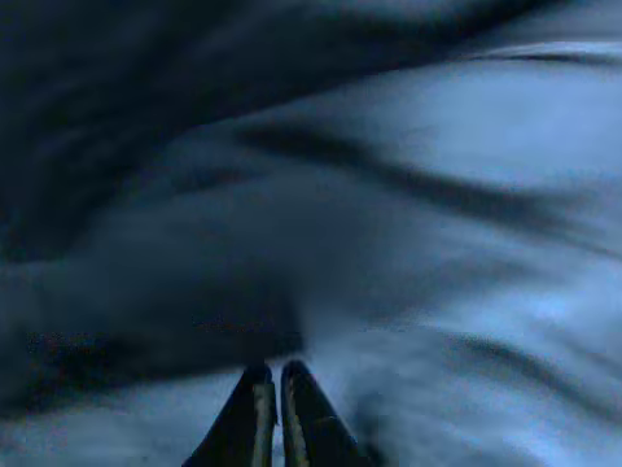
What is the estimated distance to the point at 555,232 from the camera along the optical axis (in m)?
0.141

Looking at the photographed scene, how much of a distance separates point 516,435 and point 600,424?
1.30 inches

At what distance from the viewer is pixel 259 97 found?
0.117m

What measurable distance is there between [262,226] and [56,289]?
0.193 ft

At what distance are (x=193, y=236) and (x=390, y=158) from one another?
6.0cm

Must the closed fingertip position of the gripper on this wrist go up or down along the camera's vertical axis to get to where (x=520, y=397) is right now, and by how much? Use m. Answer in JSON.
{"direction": "down", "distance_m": 0.022}

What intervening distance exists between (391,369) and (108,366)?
0.086m

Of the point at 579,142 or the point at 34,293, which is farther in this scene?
the point at 579,142

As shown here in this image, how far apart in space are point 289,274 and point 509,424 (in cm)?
9.5

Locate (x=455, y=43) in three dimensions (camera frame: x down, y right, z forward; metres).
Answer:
(-0.056, 0.042, 0.128)

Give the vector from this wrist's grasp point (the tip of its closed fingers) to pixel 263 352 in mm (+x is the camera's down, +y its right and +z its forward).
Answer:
(1, -6, 29)

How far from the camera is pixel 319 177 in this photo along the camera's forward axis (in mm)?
120

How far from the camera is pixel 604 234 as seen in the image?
14.5cm

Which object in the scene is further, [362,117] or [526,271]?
[526,271]

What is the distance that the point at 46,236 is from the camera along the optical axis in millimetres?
109

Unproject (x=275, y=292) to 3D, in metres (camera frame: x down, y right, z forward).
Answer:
(0.017, -0.011, 0.121)

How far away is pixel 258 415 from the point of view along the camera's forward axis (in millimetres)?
71

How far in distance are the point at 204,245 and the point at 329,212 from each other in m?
0.037

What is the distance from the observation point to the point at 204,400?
0.400ft

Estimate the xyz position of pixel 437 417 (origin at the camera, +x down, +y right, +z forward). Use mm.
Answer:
(61, 41, 142)

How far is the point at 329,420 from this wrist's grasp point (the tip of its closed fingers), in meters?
0.029

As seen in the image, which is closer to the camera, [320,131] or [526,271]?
[320,131]

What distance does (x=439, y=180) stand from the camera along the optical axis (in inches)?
5.06

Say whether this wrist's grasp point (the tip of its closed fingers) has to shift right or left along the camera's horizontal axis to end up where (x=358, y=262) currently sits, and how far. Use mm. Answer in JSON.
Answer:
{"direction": "right", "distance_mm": 22}

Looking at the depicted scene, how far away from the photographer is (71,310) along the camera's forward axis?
0.361 feet
